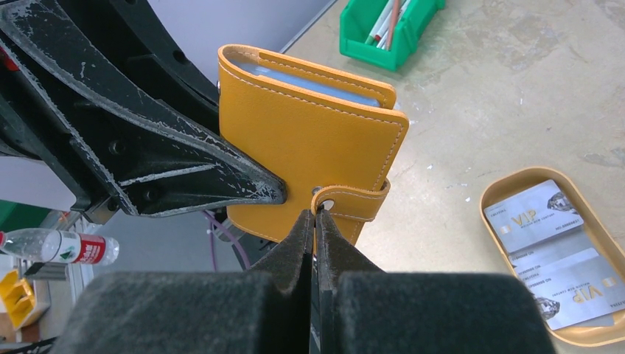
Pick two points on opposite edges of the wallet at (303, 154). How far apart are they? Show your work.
Actual size: about 7.5 cm
Endpoints: (220, 131), (385, 178)
Size in the image = sqrt((385 - 220)^2 + (178 - 131)^2) = 172 px
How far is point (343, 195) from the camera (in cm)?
14.1
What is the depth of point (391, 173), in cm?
50.0
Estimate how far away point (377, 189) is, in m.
0.140
